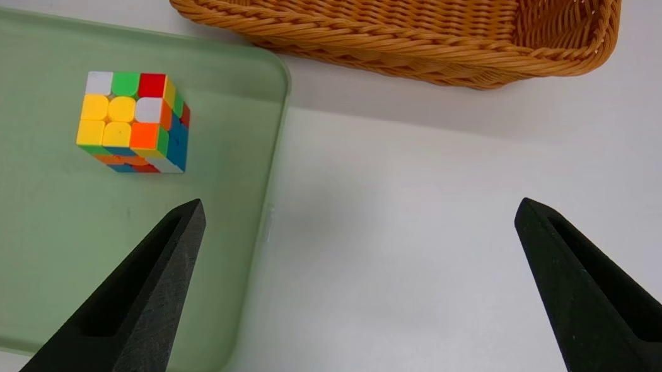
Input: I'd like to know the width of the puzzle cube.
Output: About 7.6 centimetres.
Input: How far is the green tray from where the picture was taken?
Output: It's 32.0 centimetres away.
